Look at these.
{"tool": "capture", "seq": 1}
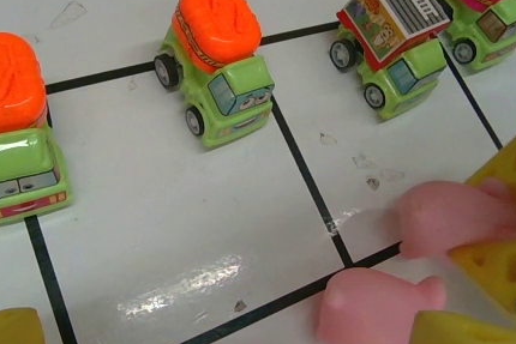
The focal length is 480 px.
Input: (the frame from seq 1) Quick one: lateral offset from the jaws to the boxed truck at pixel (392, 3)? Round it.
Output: 6 cm to the right.
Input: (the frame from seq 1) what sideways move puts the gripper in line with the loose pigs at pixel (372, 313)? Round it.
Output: 5 cm to the right.
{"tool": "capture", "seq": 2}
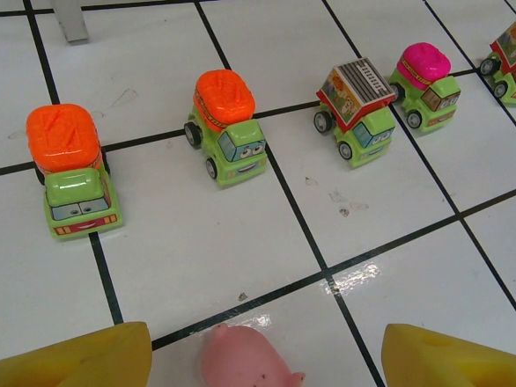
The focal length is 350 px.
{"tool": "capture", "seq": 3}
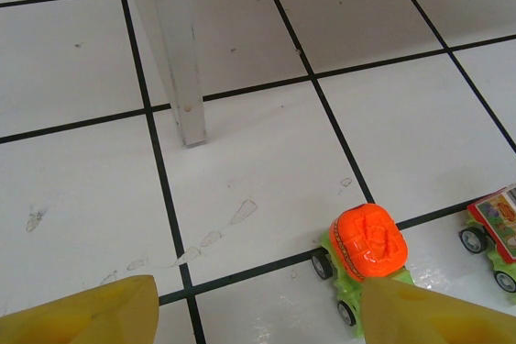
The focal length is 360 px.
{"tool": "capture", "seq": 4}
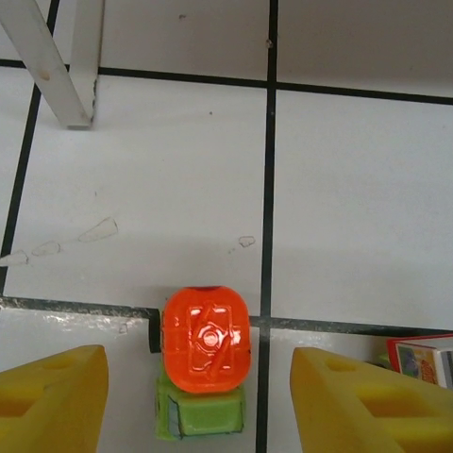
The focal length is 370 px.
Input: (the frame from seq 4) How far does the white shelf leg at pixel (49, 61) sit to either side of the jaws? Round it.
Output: Approximately 5 cm to the left.
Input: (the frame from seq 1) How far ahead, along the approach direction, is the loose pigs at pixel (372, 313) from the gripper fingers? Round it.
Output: The loose pigs at pixel (372, 313) are 4 cm ahead.
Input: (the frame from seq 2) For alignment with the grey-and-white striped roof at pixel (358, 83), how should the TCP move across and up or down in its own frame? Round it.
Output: Shift 5 cm to the right and 5 cm up.
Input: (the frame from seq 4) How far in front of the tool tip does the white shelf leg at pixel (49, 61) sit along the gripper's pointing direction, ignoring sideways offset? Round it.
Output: Something like 5 cm.
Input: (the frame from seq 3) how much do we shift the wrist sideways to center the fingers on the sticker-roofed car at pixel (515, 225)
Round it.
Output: Probably 11 cm to the right.
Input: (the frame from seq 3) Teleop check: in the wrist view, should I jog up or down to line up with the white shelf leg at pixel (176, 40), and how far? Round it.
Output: You need 5 cm up.
